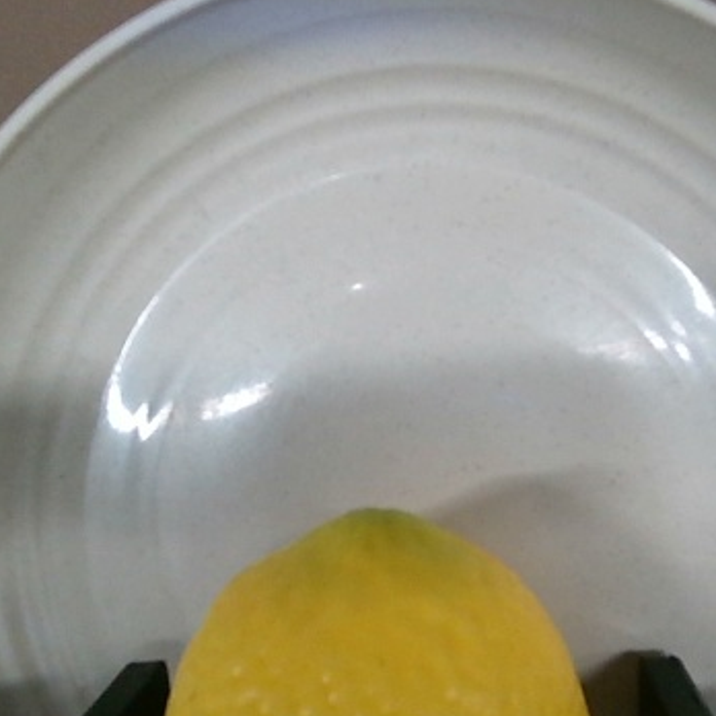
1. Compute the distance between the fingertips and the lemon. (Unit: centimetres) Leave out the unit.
7
